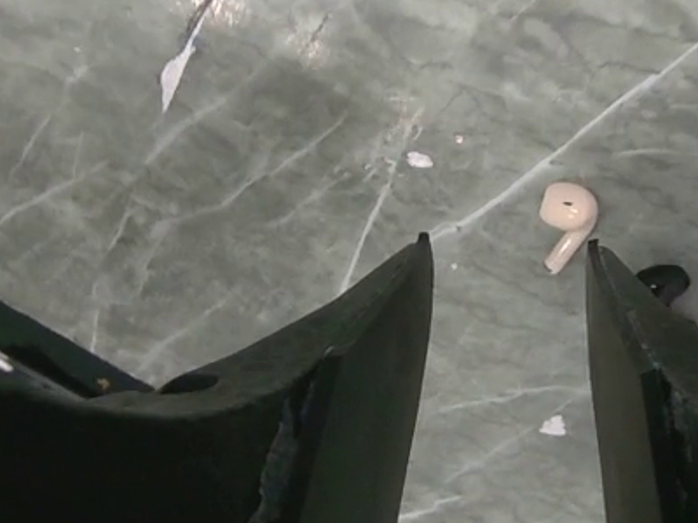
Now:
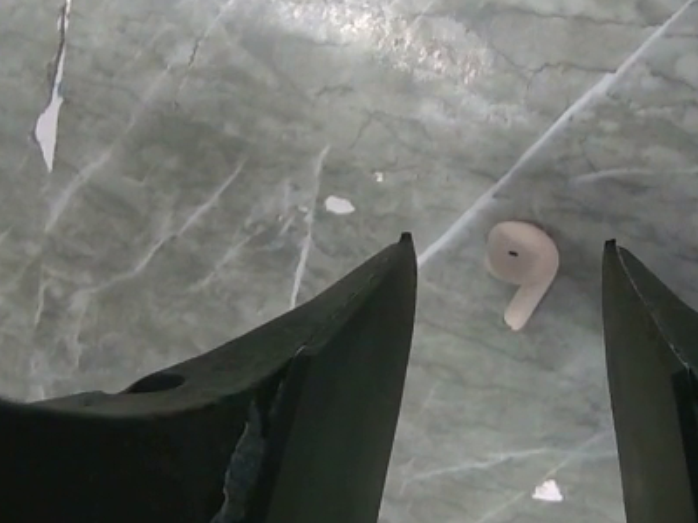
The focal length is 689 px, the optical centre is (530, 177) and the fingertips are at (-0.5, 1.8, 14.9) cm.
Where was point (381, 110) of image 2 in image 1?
[471, 85]
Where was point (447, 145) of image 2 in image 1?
[520, 118]
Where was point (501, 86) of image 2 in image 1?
[571, 75]
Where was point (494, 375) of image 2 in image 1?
[525, 317]
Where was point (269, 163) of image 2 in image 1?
[367, 119]
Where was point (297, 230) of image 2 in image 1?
[379, 179]
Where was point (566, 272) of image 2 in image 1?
[599, 229]
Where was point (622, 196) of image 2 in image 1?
[650, 170]
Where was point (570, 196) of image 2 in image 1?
[611, 167]
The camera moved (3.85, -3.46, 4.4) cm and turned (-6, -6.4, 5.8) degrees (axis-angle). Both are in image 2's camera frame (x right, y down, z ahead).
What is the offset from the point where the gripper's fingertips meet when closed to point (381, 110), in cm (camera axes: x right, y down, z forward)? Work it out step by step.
Match in image 1: (471, 85)
Lens distortion: small
Corrected for the turn = (471, 85) rotated by (6, 6.4, -5.8) degrees = (535, 14)
Shift in x = 535 − 381 = 154 px
Pixels from centre = 535 − 530 = 5 px
Depth = (focal length × move right − pixels from centre × move ahead) ÷ shift = (689 × 3.85 − 5 × 4.4) ÷ 154 = (2652.65 − 22) ÷ 154 = 2630.65 ÷ 154 = 17.1 cm
Right of the camera = (x − centre x) × depth ÷ focal length = (381 − 530) × 17.1 ÷ 689 = -3.7 cm
Down from the camera = (y − centre y) × depth ÷ focal length = (110 − 177) × 17.1 ÷ 689 = -1.7 cm
From the fingertips = (right, down, depth) − fingertips = (-3.7, -1.7, 17.1) − (-0.5, 1.8, 14.9) = (-3.2, -3.5, 2.2) cm
Would the fingertips close on that exact spot? no
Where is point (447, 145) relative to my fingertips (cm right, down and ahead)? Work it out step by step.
Match in image 1: (520, 118)
Lens distortion: small
Corrected for the turn = (520, 118) rotated by (6, 6.4, -5.8) degrees = (588, 41)
Shift in x = 588 − 447 = 141 px
Pixels from centre = 588 − 530 = 58 px
Depth = (focal length × move right − pixels from centre × move ahead) ÷ shift = (689 × 3.85 − 58 × 4.4) ÷ 141 = (2652.65 − 255.2) ÷ 141 = 2397.45 ÷ 141 = 17.0 cm
Right of the camera = (x − centre x) × depth ÷ focal length = (447 − 530) × 17.0 ÷ 689 = -2.0 cm
Down from the camera = (y − centre y) × depth ÷ focal length = (145 − 177) × 17.0 ÷ 689 = -0.8 cm
From the fingertips = (right, down, depth) − fingertips = (-2.0, -0.8, 17.0) − (-0.5, 1.8, 14.9) = (-1.5, -2.6, 2.1) cm
Would the fingertips close on that exact spot? no
